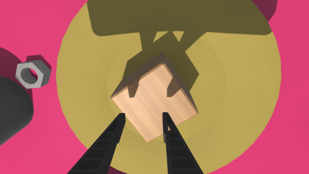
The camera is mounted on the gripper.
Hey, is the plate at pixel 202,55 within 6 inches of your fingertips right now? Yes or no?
yes
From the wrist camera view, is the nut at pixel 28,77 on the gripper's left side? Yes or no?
yes
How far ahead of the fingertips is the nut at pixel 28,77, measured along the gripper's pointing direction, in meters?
Approximately 0.071 meters.
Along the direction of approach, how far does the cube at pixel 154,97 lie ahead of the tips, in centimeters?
The cube at pixel 154,97 is 2.1 centimeters ahead.
